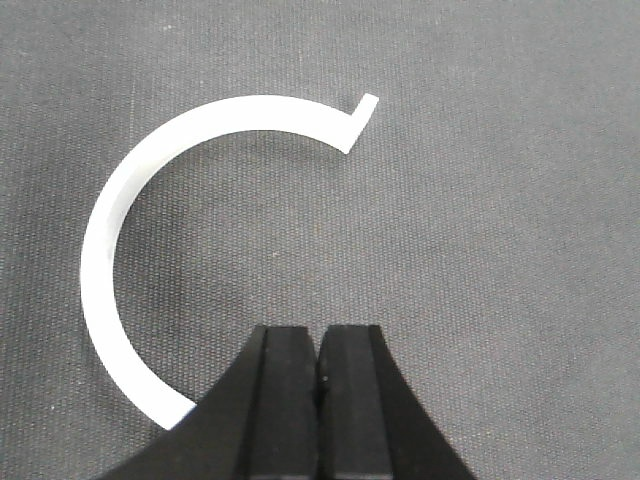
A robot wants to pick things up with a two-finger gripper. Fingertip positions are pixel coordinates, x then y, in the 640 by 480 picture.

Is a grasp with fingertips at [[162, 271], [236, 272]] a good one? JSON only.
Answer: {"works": false, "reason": "misses"}

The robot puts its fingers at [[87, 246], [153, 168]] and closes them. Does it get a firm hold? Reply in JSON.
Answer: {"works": false, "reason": "too_narrow"}

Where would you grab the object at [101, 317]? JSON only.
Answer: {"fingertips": [[117, 151], [175, 187]]}

